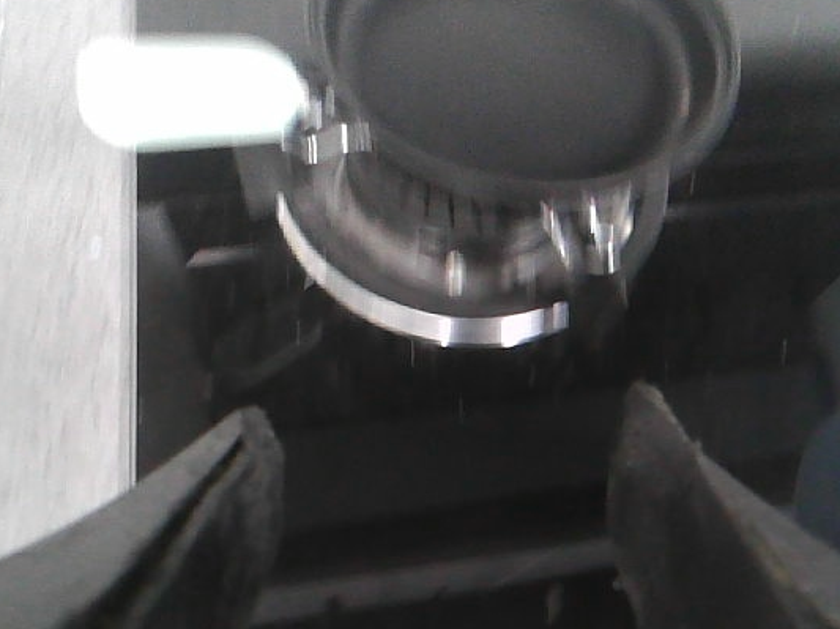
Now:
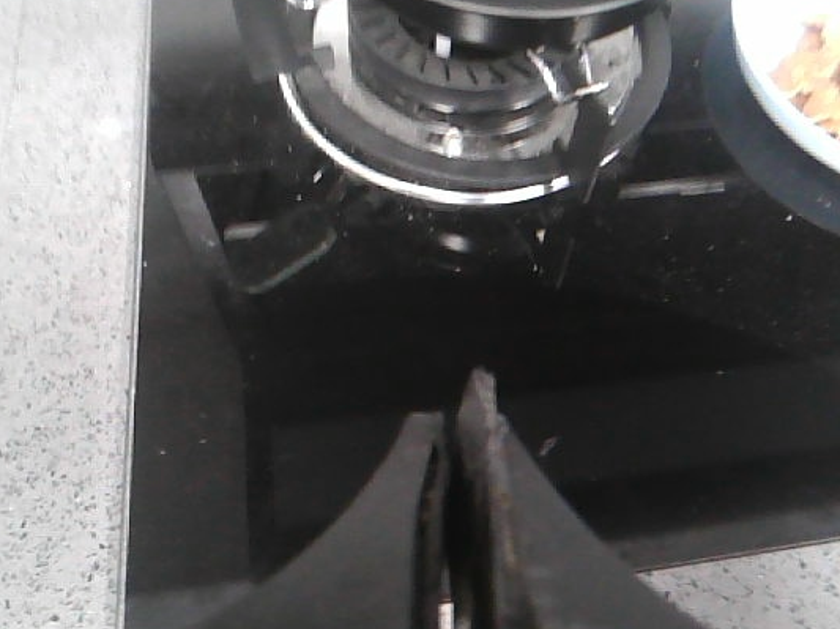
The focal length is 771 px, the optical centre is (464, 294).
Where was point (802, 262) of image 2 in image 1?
[795, 387]
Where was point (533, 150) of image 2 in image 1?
[533, 276]
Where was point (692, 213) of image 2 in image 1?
[688, 335]
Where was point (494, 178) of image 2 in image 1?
[495, 310]
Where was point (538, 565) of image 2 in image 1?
on the gripper
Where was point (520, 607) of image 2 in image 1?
on the gripper
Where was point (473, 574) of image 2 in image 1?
on the gripper
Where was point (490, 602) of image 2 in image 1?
on the gripper
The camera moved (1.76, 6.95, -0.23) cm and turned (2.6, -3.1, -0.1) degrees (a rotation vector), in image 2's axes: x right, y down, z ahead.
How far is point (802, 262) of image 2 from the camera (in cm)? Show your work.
In image 1: (795, 387)
Lens distortion: small
With the camera's turn undone = (795, 387) rotated by (-2.6, 3.1, 0.1) degrees = (848, 426)
Disparity in y = 426 - 262 = 164 px
Pixels from centre = 426 - 294 = 132 px
Depth = (focal length × move down - pixels from centre × move ahead) / disparity = (771 × 6.95 - 132 × (-0.23)) / 164 = (5358.45 - (-30.36)) / 164 = 5388.81 / 164 = 32.9 cm
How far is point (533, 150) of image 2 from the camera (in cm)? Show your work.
In image 1: (533, 276)
Lens distortion: small
With the camera's turn undone = (533, 276) rotated by (-2.6, 3.1, 0.1) degrees = (575, 311)
Disparity in y = 311 - 150 = 161 px
Pixels from centre = 311 - 294 = 17 px
Depth = (focal length × move down - pixels from centre × move ahead) / disparity = (771 × 6.95 - 17 × (-0.23)) / 161 = (5358.45 - (-3.91)) / 161 = 5362.36 / 161 = 33.3 cm
